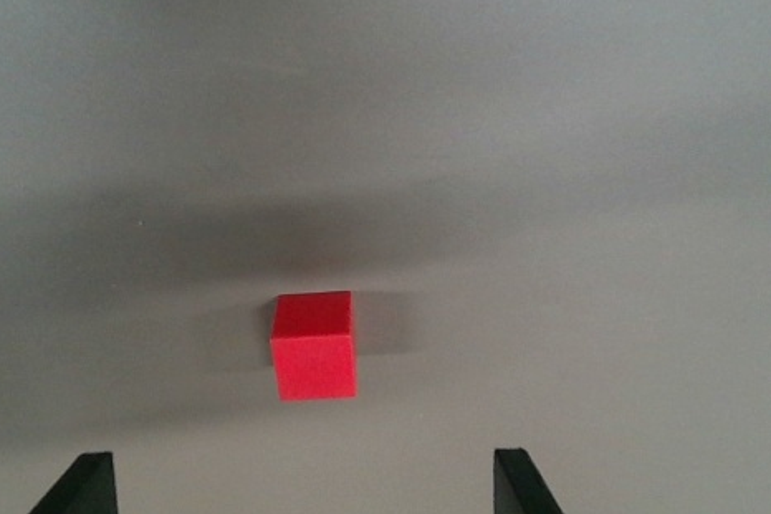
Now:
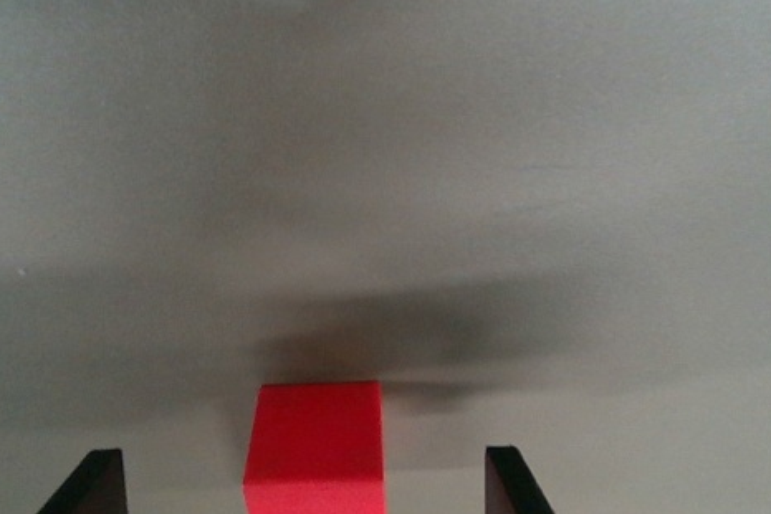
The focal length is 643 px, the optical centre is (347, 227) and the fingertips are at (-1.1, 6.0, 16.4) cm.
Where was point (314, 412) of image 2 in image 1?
[312, 306]
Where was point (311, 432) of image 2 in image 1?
[311, 315]
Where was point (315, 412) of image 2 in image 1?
[313, 306]
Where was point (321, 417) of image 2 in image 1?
[317, 308]
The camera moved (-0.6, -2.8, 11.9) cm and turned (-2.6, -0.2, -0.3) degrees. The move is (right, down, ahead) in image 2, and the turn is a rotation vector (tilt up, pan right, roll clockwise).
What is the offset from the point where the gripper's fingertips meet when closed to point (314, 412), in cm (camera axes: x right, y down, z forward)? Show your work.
In image 1: (312, 306)
Lens distortion: small
With the camera's turn undone = (312, 306) rotated by (2.6, 0.2, 0.3) degrees = (314, 276)
Shift in y = 276 - 412 = -136 px
Pixels from centre = 276 - 227 = 49 px
Depth = (focal length * move down - pixels from centre * move ahead) / shift = (643 * (-2.8) - 49 * 11.9) / (-136) = (-1800.4 - 583.1) / (-136) = -2383.5 / (-136) = 17.5 cm
Right of the camera = (x - centre x) * depth / focal length = (314 - 347) * 17.5 / 643 = -0.9 cm
Down from the camera = (y - centre y) * depth / focal length = (412 - 227) * 17.5 / 643 = 5.0 cm
Offset = (right, down, depth) - fingertips = (-0.9, 5.0, 17.5) - (-1.1, 6.0, 16.4) = (0.2, -1.0, 1.1) cm
Between the fingers? maybe
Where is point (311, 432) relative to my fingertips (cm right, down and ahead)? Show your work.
In image 1: (311, 315)
Lens distortion: small
With the camera's turn undone = (311, 315) rotated by (2.6, 0.2, 0.3) degrees = (313, 285)
Shift in y = 285 - 432 = -147 px
Pixels from centre = 285 - 227 = 58 px
Depth = (focal length * move down - pixels from centre * move ahead) / shift = (643 * (-2.8) - 58 * 11.9) / (-147) = (-1800.4 - 690.2) / (-147) = -2490.6 / (-147) = 16.9 cm
Right of the camera = (x - centre x) * depth / focal length = (311 - 347) * 16.9 / 643 = -0.9 cm
Down from the camera = (y - centre y) * depth / focal length = (432 - 227) * 16.9 / 643 = 5.4 cm
Offset = (right, down, depth) - fingertips = (-0.9, 5.4, 16.9) - (-1.1, 6.0, 16.4) = (0.2, -0.6, 0.5) cm
Between the fingers? maybe
